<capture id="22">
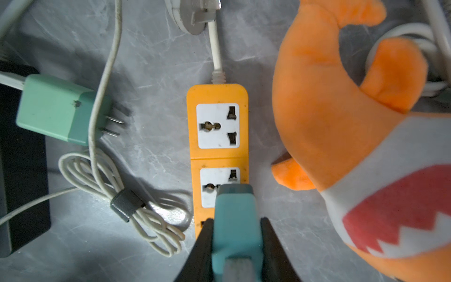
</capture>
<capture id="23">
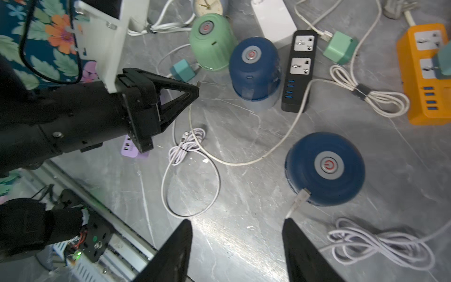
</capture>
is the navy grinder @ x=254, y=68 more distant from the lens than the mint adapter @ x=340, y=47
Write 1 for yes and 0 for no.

0

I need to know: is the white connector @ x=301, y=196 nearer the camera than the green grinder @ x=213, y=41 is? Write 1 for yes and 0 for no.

1

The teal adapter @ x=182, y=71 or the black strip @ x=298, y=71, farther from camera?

teal adapter

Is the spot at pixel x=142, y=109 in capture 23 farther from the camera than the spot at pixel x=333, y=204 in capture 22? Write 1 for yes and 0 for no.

1

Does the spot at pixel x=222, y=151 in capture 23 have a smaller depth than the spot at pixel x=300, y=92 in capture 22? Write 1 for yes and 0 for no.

0

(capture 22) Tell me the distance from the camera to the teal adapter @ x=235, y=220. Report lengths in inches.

3.1

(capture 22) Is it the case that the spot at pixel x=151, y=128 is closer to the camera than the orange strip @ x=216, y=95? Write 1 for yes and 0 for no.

0

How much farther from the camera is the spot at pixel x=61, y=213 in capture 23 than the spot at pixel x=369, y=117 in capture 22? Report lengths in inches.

9.2

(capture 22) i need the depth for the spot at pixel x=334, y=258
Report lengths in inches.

7.5

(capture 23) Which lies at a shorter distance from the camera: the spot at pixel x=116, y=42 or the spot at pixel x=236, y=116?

spot at pixel x=116, y=42

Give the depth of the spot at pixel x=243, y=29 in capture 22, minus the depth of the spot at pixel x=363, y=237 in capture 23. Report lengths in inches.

-3.6

